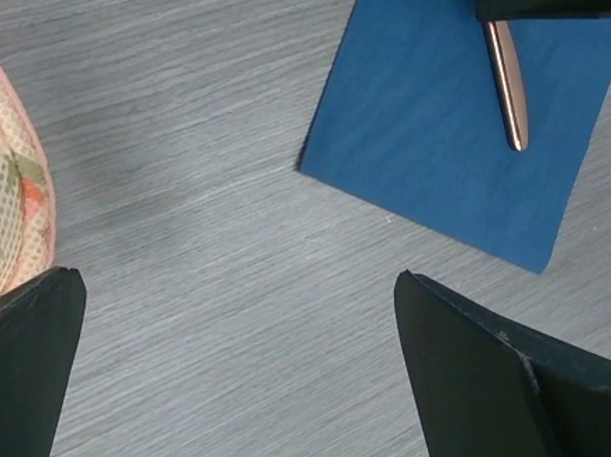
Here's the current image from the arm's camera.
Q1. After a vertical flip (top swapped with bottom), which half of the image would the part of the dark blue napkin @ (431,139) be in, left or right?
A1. right

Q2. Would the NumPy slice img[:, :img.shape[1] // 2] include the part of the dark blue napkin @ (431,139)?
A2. no

